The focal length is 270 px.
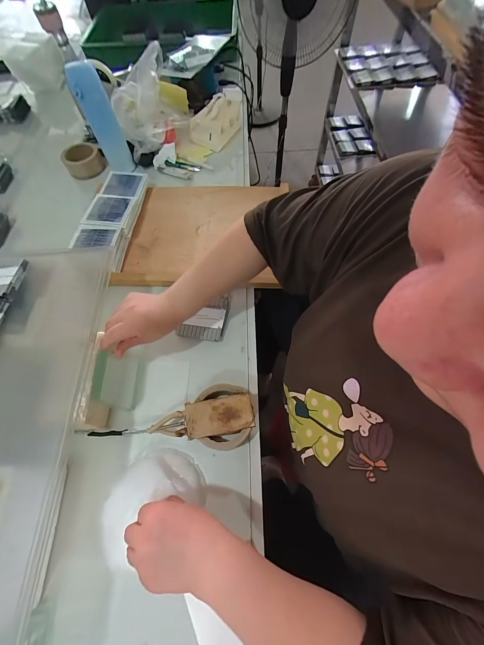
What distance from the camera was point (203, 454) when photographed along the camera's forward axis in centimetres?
42.4

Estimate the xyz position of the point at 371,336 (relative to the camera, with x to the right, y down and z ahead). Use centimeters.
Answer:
(12.3, 1.4, 25.9)

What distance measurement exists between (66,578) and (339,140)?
192.8cm

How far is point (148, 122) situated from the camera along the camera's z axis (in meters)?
0.737

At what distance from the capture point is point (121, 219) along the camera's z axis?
1.980ft

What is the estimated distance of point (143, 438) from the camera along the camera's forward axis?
430 mm

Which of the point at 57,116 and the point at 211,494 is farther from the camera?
the point at 57,116

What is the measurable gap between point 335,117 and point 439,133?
1.974ft

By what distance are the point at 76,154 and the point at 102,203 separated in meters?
0.344

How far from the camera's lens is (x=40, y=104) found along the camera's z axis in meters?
1.097

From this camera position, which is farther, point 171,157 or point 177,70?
point 177,70

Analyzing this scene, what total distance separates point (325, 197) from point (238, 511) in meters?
0.432

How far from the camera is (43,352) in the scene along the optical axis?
424 mm

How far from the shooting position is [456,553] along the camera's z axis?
0.605 feet

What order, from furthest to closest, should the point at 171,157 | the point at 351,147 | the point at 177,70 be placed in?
1. the point at 351,147
2. the point at 177,70
3. the point at 171,157

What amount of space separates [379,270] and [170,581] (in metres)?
0.364

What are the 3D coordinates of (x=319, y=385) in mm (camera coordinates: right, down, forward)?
(93, 74, 323)

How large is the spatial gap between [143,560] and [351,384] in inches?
10.85

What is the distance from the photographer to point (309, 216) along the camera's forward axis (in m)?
0.320

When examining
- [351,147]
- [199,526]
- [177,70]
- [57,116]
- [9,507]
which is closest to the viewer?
[199,526]

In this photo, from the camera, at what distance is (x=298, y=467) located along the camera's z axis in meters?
0.359

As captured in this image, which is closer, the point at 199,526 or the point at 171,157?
the point at 199,526

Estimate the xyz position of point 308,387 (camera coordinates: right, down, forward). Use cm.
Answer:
(8.3, 8.1, 34.0)
